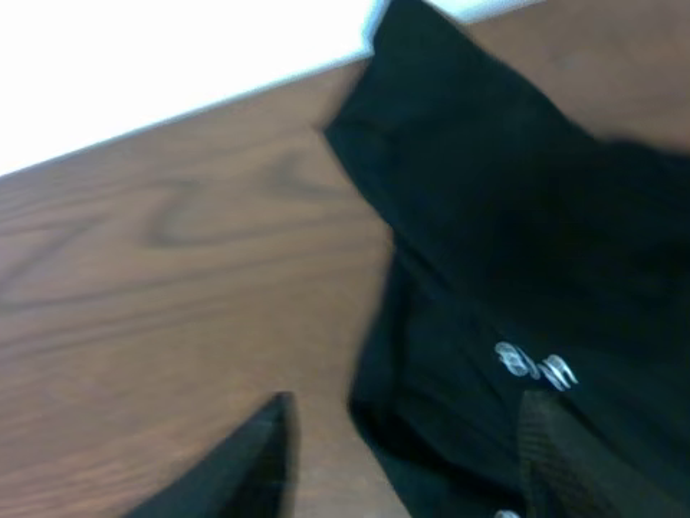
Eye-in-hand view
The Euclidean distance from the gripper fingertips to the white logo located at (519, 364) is 5.4 inches.
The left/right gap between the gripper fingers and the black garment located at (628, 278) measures 4.2 inches right.
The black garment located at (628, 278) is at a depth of 8.7 inches.
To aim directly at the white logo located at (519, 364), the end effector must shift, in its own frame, down.
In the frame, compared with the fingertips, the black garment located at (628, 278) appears higher.
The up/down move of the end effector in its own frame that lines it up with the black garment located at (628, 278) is 1.2 inches down.
